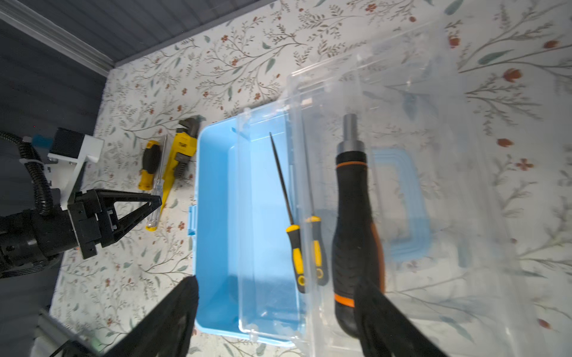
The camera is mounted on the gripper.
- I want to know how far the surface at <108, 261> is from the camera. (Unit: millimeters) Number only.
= 481
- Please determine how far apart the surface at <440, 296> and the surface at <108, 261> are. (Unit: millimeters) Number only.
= 640
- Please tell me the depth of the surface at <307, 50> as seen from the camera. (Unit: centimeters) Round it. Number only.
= 35
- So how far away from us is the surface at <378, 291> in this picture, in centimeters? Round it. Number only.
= 8
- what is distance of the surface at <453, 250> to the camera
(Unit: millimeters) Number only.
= 217
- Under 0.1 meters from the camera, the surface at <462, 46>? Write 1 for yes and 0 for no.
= 0
